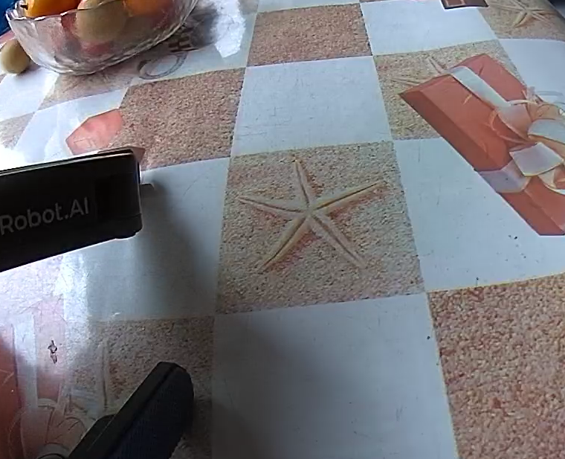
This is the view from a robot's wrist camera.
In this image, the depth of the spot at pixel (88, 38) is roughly 20.9 cm.
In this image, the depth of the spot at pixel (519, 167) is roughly 14.2 cm.
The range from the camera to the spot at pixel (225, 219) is 15.4 cm.
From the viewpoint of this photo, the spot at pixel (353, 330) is 12.0 cm away.
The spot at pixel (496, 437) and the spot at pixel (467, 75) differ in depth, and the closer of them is the spot at pixel (496, 437).
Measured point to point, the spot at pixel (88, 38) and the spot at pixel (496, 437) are 24.3 cm apart.
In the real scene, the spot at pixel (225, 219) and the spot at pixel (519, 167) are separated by 10.3 cm, point to point.
